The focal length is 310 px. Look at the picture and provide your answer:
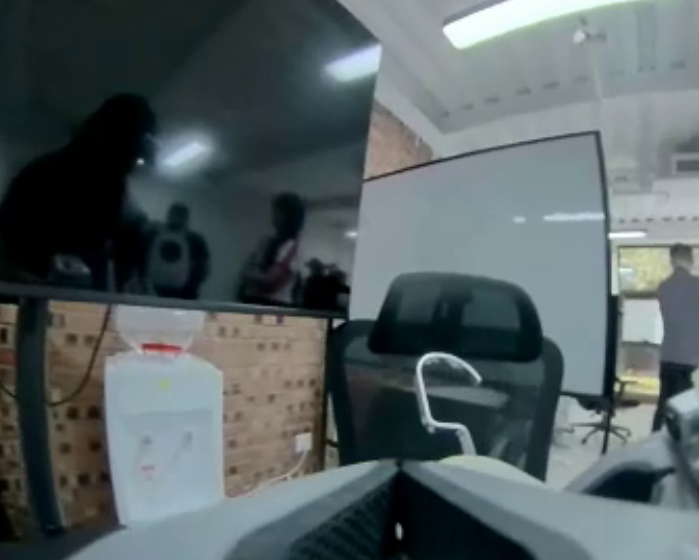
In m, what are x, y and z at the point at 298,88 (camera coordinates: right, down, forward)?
(-0.093, -0.336, 0.510)

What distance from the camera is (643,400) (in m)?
2.497

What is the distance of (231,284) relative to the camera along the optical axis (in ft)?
1.458

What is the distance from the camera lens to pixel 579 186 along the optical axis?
80.4 cm

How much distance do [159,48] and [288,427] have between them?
1417 mm

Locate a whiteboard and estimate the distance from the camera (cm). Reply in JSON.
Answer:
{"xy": [485, 261], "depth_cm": 98.3}

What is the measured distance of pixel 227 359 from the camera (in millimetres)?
1172

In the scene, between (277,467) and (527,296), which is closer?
(527,296)

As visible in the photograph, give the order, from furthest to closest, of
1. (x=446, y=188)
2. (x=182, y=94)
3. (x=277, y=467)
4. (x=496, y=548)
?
(x=277, y=467) → (x=446, y=188) → (x=182, y=94) → (x=496, y=548)

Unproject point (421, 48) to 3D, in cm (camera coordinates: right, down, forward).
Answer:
(43.5, -152.5, 178.8)

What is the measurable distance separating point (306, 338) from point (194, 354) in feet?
1.744

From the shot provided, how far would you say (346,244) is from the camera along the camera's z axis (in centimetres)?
61.2

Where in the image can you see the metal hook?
(419, 388)

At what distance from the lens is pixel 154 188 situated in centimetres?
36.2

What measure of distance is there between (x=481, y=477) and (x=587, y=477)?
0.532 feet

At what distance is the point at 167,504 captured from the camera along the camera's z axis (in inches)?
24.55

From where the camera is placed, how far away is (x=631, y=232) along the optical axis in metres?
3.230

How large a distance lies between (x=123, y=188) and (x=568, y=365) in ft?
3.431

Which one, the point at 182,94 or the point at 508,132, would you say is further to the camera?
the point at 508,132
